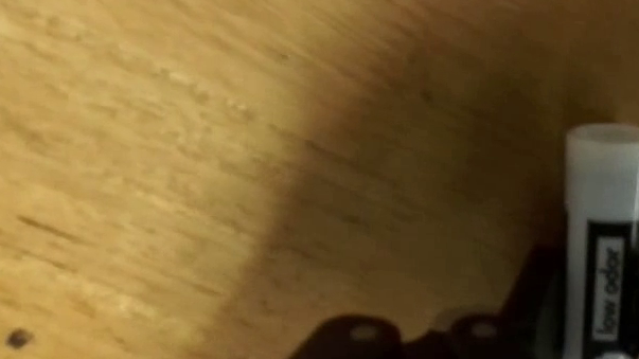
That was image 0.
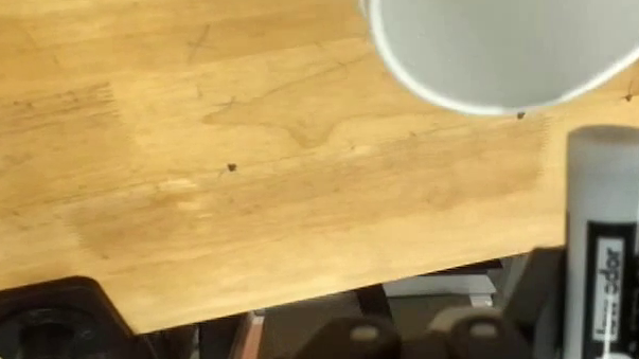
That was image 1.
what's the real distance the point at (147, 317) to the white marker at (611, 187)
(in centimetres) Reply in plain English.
Straight-line distance, the point at (147, 317) to the white marker at (611, 187): 44.7 cm.
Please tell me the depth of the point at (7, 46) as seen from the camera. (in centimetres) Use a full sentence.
Looking through the camera, the point at (7, 46) is about 35.6 cm away.
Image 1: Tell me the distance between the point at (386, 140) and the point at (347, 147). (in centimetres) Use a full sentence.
The straight-line distance between the point at (386, 140) and the point at (347, 147) is 2.2 cm.
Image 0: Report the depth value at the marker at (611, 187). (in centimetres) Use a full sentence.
The marker at (611, 187) sits 13.7 cm from the camera.
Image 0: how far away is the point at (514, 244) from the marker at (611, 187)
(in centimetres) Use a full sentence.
The real-world distance between the marker at (611, 187) and the point at (514, 244) is approximately 2.6 cm.
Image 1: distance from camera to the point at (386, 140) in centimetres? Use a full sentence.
Looking through the camera, the point at (386, 140) is about 43.6 cm away.
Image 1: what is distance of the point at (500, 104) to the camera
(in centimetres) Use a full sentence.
The point at (500, 104) has a depth from the camera of 22.3 cm.
